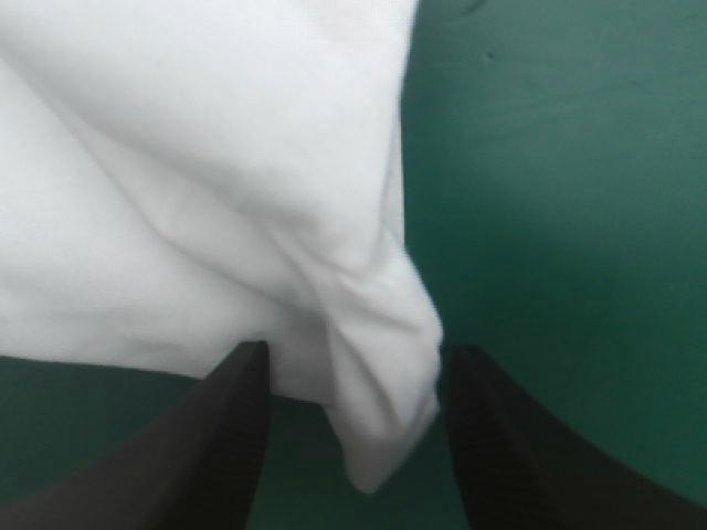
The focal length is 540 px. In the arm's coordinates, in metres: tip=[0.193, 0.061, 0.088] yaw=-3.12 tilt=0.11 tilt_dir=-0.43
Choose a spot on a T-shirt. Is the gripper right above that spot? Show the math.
T-shirt: pixel (381, 420)
Where the gripper would land: (358, 382)
Offset right in the image ≈ 0.006 m
Offset up in the image ≈ -0.002 m
Image right, in the arm's axes = (cos(yaw), sin(yaw)) = (cos(-3.12), sin(-3.12)) = (-1.000, -0.022)
Image up, in the arm's axes = (-sin(yaw), cos(yaw)) = (0.022, -1.000)
Move = offset right * image right + offset up * image up = 0.006 * (-1.000, -0.022) + (-0.002) * (0.022, -1.000) = (-0.006, 0.002) m
Target = tip + move = (0.193, 0.061) + (-0.006, 0.002) = (0.187, 0.063) m
Length of the move = sqrt((-0.006)^2 + 0.002^2) = 0.006 m
Lined up (within 0.02 m)? 0.006 < 0.02, so yes
